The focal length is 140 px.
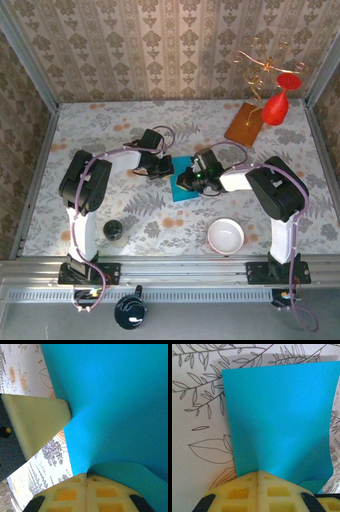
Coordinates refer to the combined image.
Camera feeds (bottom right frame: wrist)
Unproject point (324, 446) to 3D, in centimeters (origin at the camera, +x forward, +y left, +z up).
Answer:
(12.7, -6.5, -1.7)

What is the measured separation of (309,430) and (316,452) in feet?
0.093

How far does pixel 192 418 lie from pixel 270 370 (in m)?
0.047

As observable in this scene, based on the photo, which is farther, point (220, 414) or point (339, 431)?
point (339, 431)

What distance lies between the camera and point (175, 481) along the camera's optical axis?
0.216 ft

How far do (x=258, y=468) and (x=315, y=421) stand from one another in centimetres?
5.9

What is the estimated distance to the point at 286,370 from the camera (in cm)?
7.9

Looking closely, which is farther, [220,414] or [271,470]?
[271,470]

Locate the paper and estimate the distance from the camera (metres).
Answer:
(282, 414), 0.087 metres

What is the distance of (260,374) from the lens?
0.071 meters

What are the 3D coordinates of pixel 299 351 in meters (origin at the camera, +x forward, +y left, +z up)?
(0.086, -0.027, 0.048)

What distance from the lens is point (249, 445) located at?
0.081 m

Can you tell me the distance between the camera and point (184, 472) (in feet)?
0.219

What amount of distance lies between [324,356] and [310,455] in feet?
0.260

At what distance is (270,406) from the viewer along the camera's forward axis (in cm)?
8.0

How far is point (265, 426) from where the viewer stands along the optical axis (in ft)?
0.271

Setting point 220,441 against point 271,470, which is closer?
point 220,441

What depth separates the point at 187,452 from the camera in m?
0.065
